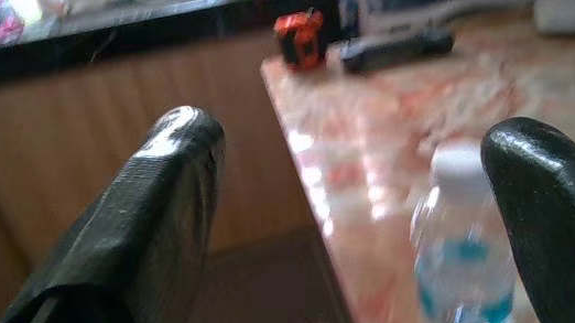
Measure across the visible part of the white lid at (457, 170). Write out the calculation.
Actual span ≈ 3.0 cm
Opposite edges: (449, 143), (466, 200)
Apparent span = √((466 - 449)² + (200 - 143)²) = 59 px
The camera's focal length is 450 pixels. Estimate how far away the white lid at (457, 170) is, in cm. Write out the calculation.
Distance from the camera = focal length × actual span / apparent span = 450 × 3.0 / 59 = 22.9 cm
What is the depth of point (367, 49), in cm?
77.3
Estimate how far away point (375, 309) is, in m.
0.32
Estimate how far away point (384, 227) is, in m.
0.40
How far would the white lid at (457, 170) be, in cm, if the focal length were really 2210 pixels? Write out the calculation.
Distance from the camera = focal length × actual span / apparent span = 2210 × 3.0 / 59 = 112.4 cm
